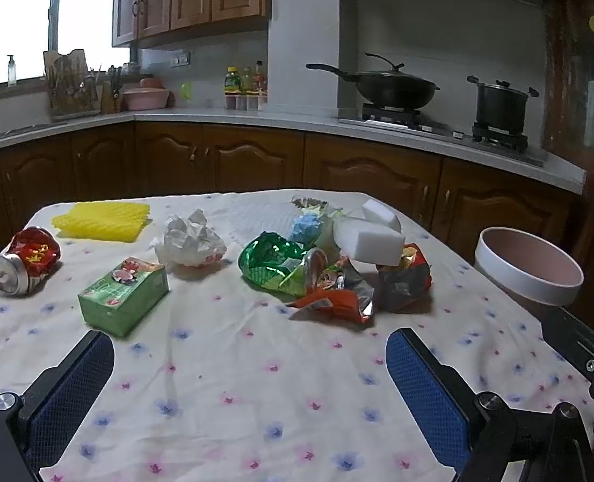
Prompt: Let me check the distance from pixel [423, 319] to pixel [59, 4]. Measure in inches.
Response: 93

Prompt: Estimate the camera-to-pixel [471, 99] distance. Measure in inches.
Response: 48

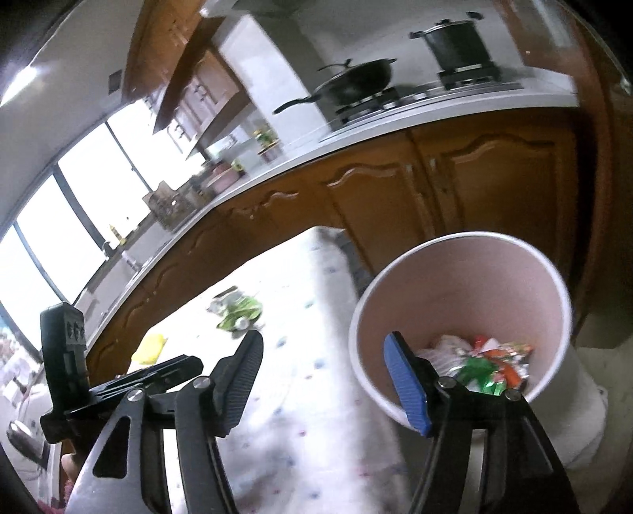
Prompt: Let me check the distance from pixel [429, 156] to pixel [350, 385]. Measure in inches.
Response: 23

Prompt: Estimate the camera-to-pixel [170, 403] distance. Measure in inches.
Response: 3

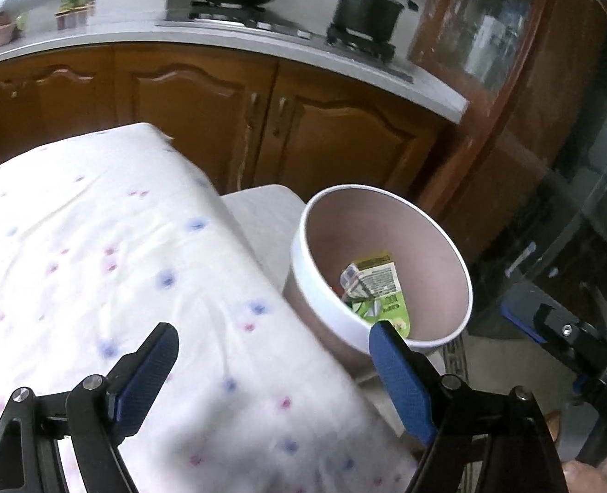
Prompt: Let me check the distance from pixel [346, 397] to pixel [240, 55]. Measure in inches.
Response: 27

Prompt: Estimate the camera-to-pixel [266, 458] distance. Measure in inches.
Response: 5

